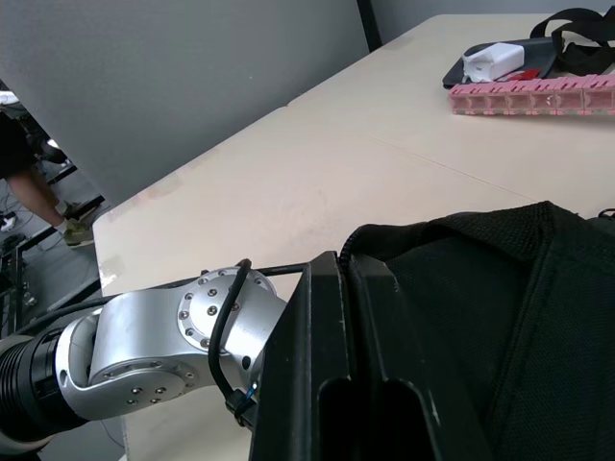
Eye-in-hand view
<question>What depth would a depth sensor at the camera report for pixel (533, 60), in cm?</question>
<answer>46.3</answer>
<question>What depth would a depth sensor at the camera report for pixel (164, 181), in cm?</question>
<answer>63.9</answer>
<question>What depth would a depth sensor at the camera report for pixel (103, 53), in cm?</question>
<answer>57.9</answer>
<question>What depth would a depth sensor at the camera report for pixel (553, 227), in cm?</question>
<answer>10.6</answer>
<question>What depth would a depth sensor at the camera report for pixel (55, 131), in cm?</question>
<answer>61.5</answer>
